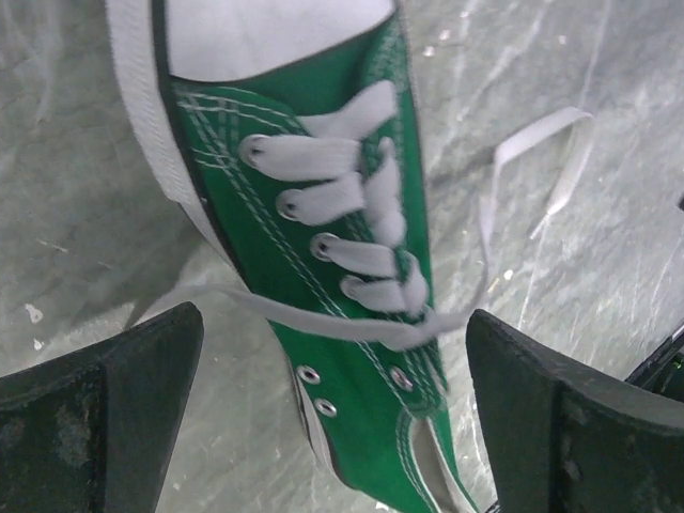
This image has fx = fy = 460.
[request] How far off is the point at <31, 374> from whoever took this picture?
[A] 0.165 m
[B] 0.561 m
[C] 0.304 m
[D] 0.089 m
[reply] D
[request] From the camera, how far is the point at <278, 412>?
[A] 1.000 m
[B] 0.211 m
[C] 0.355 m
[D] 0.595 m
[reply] B
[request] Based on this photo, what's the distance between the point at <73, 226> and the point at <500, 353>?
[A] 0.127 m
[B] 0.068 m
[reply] A
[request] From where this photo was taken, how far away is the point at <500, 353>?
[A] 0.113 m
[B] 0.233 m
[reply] A
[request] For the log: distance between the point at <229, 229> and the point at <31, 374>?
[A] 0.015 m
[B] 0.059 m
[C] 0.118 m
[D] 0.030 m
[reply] B
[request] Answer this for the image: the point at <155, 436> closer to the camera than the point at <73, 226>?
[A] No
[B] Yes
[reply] B
